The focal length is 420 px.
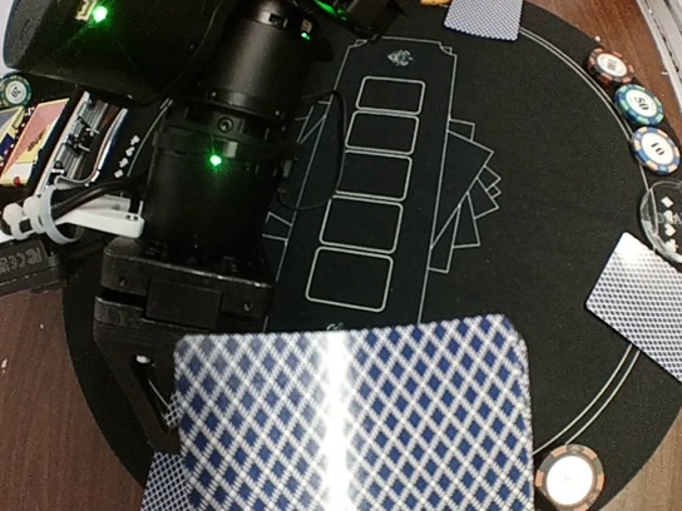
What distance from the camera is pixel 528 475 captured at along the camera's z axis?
0.203ft

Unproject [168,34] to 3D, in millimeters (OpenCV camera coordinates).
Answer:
(-53, -67, 110)

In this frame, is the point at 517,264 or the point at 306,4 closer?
the point at 306,4

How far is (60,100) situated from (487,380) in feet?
1.406

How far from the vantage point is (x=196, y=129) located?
0.488 ft

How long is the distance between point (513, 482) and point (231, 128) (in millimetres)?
143

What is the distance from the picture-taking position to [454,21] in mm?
314

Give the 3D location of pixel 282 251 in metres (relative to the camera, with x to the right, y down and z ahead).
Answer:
(-0.036, -0.003, 0.256)

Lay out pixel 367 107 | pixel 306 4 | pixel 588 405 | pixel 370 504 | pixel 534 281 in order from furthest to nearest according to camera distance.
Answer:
pixel 367 107, pixel 534 281, pixel 588 405, pixel 306 4, pixel 370 504

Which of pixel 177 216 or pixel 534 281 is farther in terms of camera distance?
pixel 534 281

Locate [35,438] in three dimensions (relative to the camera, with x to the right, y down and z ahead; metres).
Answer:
(-0.228, 0.130, 0.236)

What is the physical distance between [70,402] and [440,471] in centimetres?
28.2

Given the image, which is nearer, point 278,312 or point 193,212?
point 193,212

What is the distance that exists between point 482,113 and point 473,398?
25.5cm

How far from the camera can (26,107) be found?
0.352m

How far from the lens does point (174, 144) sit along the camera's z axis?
0.492ft

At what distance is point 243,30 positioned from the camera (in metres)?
0.140

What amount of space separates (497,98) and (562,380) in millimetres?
199

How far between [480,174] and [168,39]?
8.01 inches

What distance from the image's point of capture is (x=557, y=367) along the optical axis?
0.205 m

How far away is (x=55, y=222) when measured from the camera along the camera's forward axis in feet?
0.470

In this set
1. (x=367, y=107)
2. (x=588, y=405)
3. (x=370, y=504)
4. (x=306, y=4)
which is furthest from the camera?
(x=367, y=107)

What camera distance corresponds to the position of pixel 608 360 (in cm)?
20.1
